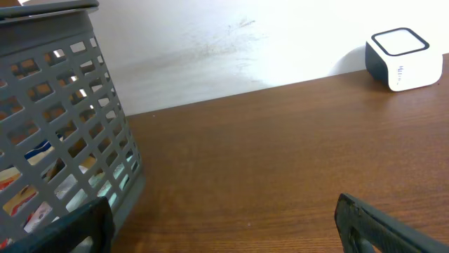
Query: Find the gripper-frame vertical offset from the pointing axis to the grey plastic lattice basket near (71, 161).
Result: The TCP, moving up or down in the gripper's frame to center on the grey plastic lattice basket near (71, 161), needs to go 0.071 metres down.
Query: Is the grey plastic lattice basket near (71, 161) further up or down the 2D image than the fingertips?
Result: In the 2D image, the grey plastic lattice basket near (71, 161) appears further up.
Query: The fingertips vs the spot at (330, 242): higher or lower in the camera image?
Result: In the camera image, the fingertips appear higher than the spot at (330, 242).
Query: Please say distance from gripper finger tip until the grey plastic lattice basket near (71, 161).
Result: The straight-line distance between the gripper tips and the grey plastic lattice basket is 0.228 metres.
